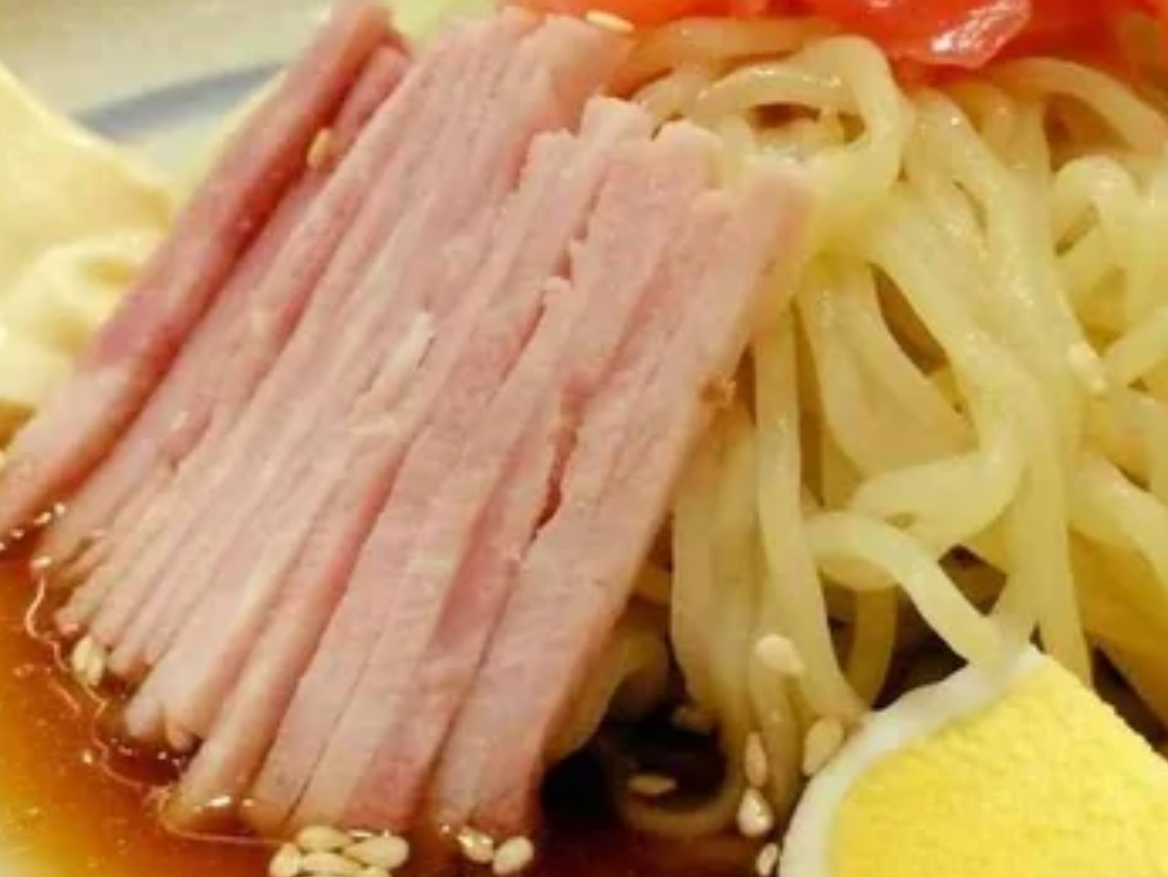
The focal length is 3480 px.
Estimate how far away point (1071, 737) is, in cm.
29.5
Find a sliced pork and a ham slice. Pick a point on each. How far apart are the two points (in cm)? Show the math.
Sliced pork: pixel (396, 419), depth ≈ 31.7 cm
Ham slice: pixel (346, 372), depth ≈ 32.5 cm
Gap across the image ≈ 0.7 cm
Depth gap = 32.5 - 31.7 = 0.8 cm
Straight-line distance = √(gap across the image² + depth gap²) = √(0.7² + 0.8²) = 1.1 cm
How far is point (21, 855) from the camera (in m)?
0.307
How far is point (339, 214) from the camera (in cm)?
33.6
